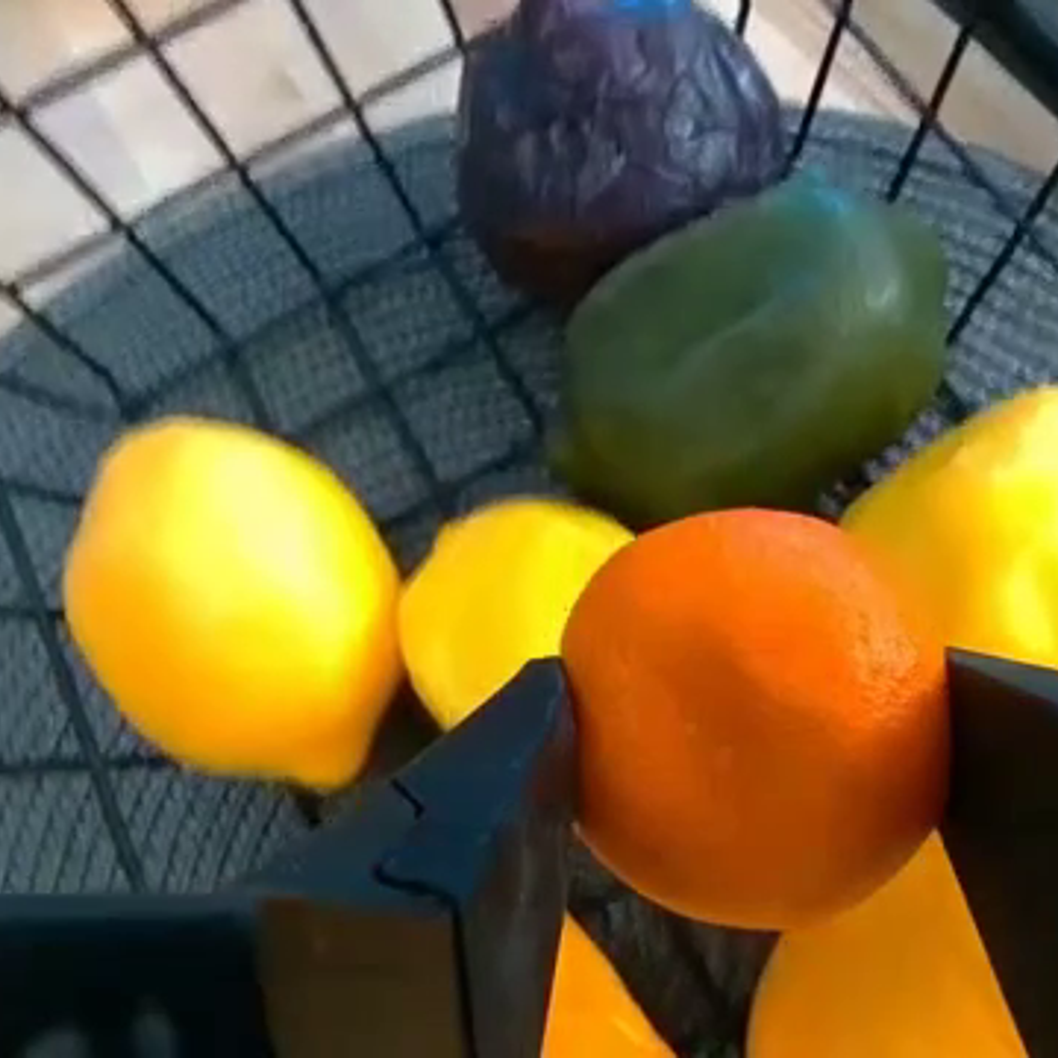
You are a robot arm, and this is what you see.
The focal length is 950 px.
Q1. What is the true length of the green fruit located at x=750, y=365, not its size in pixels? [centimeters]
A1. Around 7.7 cm, longest side.

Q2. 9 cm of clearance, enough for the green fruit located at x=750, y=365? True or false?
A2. true

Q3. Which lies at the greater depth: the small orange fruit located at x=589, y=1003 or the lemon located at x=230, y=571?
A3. the lemon

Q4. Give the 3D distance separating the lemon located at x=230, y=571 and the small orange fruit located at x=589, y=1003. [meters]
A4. My estimate is 0.085 m.

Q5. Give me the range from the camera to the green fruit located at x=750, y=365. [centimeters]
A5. I'd say 15.8 cm.

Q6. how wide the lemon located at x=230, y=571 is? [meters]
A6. It measures about 0.057 m.

